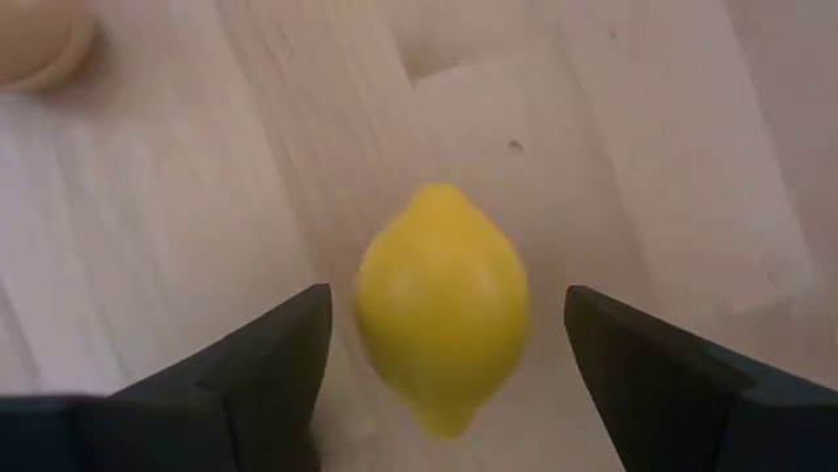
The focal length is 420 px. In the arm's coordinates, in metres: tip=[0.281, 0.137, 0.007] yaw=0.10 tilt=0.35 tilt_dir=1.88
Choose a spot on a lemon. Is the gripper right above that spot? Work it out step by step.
Lemon: at (443, 320)
Going straight down, the gripper lands at: (458, 304)
Gap right in the picture ~ -0.003 m
Gap up in the picture ~ 0.000 m
Picture right, in the arm's axes = (cos(yaw), sin(yaw)) = (cos(0.10), sin(0.10)) = (0.995, 0.100)
Picture up, in the arm's axes = (-sin(yaw), cos(yaw)) = (-0.100, 0.995)
Move = gap right * picture right + gap up * picture up = -0.003 * (0.995, 0.100) + 0.000 * (-0.100, 0.995) = (-0.003, 0.000) m
New position = tip + move = (0.281, 0.137) + (-0.003, 0.000) = (0.278, 0.137) m
Distance to move = sqrt((-0.003)**2 + 0.000**2) = 0.003 m
Lined up (within 0.02 m)? 0.003 < 0.02, so yes
